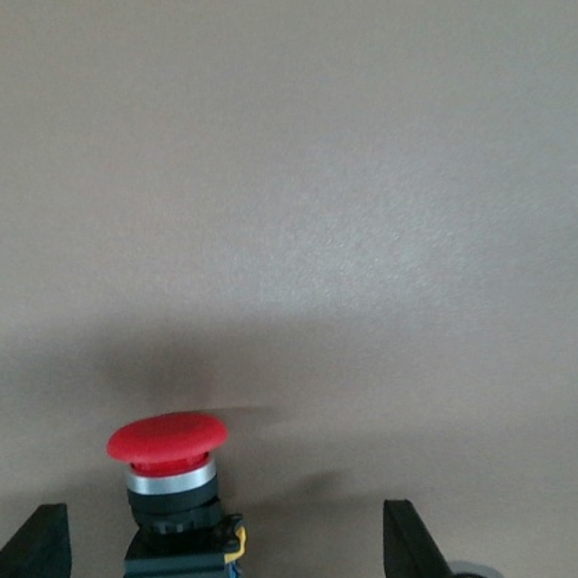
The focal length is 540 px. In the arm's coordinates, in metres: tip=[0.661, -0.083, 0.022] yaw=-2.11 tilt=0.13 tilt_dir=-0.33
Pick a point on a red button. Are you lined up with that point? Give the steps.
Red button: at (172, 517)
Going straight down, the gripper lands at: (234, 481)
Gap right in the image: about -0.019 m
Gap up in the image: about -0.005 m
Image right, in the arm's axes = (cos(yaw), sin(yaw)) = (cos(-2.11), sin(-2.11)) = (-0.513, -0.858)
Image up, in the arm's axes = (-sin(yaw), cos(yaw)) = (0.858, -0.513)
Move = gap right * image right + gap up * image up = -0.019 * (-0.513, -0.858) + (-0.005) * (0.858, -0.513) = (0.005, 0.019) m
Target = tip + move = (0.661, -0.083) + (0.005, 0.019) = (0.666, -0.064) m
Distance to move = sqrt(0.005^2 + 0.019^2) = 0.01965 m
Lined up (within 0.02 m)? 0.01965 < 0.02, so yes
